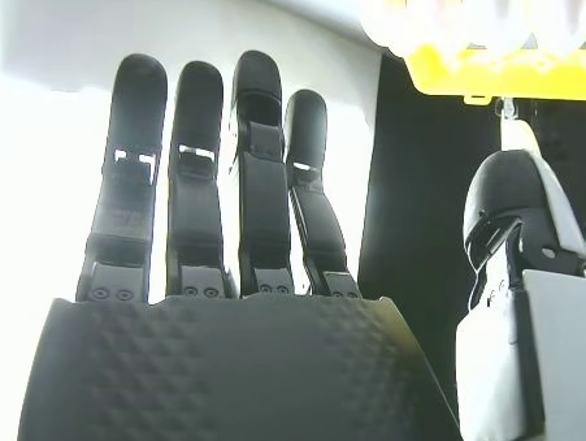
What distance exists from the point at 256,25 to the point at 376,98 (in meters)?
0.222

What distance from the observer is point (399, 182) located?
26.33 inches

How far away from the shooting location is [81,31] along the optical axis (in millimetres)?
399

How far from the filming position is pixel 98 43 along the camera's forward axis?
408 mm

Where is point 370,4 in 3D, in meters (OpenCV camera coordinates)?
(0.064, -0.175, 0.342)

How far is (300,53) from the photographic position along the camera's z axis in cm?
55.2

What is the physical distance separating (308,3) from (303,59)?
72 mm

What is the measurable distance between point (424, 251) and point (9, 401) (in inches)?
22.42

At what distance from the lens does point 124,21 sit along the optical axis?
420mm

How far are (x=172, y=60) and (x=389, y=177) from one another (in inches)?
14.38

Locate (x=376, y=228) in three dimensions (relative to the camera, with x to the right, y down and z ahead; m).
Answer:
(0.138, 0.013, 0.676)

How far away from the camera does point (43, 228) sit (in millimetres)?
393

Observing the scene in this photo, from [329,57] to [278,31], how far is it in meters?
0.085

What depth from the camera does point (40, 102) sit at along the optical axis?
1.268 feet

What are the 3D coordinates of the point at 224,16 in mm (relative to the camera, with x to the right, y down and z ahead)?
(-74, -223, 482)

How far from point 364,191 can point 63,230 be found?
40.7 centimetres

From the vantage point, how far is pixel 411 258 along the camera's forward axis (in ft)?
2.211

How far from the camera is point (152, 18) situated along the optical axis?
0.435m
